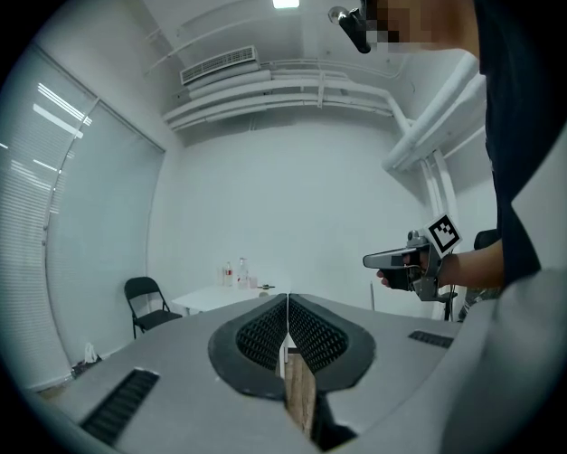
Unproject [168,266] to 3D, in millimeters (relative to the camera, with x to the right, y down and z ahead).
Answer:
(-1456, 497, 1404)

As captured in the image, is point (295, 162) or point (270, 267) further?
point (295, 162)

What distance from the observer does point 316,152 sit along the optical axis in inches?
57.79

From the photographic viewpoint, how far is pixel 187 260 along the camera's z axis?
4.584ft

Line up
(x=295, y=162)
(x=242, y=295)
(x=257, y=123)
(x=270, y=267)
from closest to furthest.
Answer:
1. (x=242, y=295)
2. (x=270, y=267)
3. (x=295, y=162)
4. (x=257, y=123)

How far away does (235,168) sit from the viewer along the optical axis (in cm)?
153.3

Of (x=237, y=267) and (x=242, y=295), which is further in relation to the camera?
(x=237, y=267)

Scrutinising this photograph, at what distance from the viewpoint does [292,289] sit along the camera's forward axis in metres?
1.248

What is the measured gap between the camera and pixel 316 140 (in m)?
1.500

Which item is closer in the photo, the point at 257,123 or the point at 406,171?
the point at 406,171

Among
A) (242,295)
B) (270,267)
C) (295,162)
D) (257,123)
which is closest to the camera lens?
(242,295)

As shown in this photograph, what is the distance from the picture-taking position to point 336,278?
48.19 inches

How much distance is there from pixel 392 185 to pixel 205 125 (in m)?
2.870

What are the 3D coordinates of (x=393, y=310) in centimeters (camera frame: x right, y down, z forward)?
(119.7, 91.6, 109.5)

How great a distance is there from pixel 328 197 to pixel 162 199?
6.712ft

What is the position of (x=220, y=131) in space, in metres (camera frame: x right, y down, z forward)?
(-0.949, -1.423, 1.692)

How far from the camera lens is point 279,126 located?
1592 millimetres

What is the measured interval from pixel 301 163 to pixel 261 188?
21.14 inches

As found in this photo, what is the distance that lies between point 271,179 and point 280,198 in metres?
0.253

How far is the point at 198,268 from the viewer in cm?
136.8

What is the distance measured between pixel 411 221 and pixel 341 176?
97.8 cm

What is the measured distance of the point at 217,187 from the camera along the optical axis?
151.4 centimetres

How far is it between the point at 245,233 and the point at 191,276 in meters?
0.839
